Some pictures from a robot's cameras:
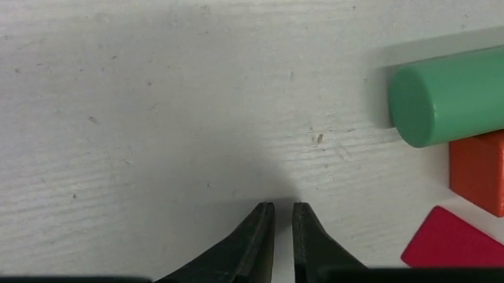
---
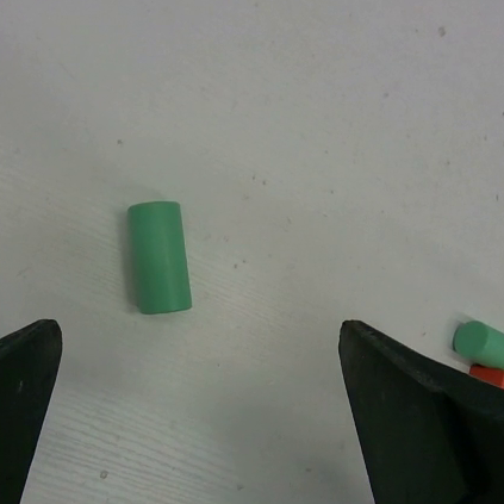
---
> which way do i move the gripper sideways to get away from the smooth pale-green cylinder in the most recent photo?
Right
